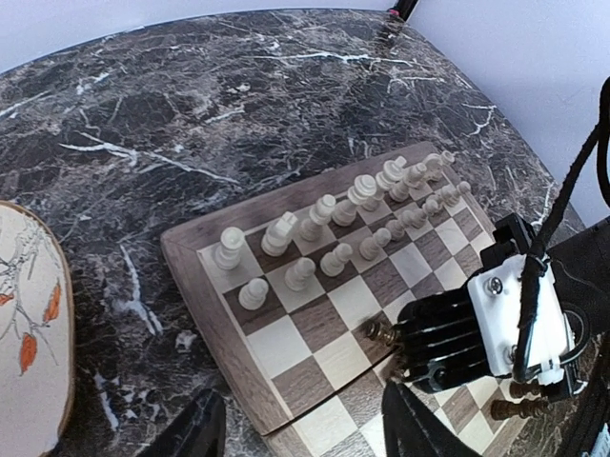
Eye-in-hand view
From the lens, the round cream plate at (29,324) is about 16 cm away.
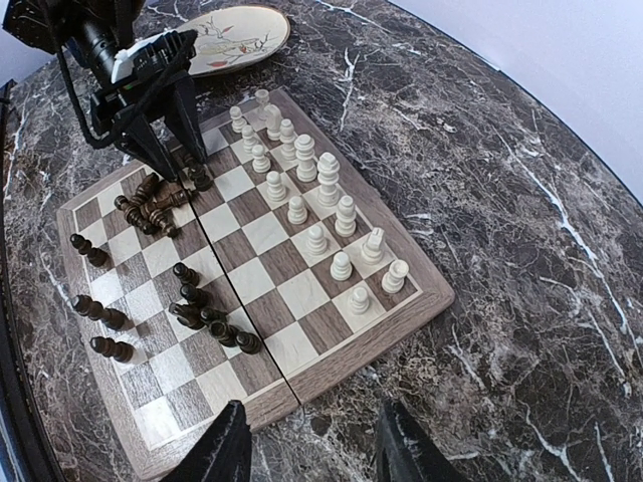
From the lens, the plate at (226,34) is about 45 cm away.
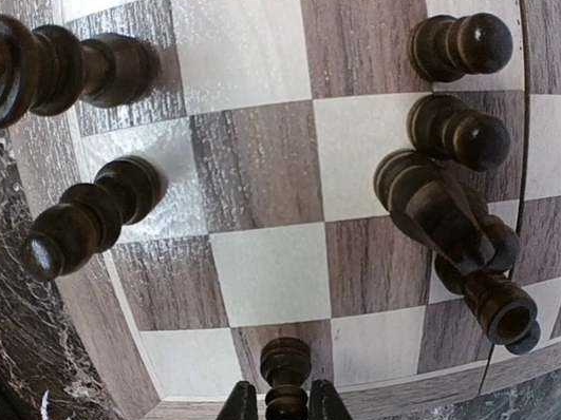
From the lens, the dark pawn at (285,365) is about 10 cm away.
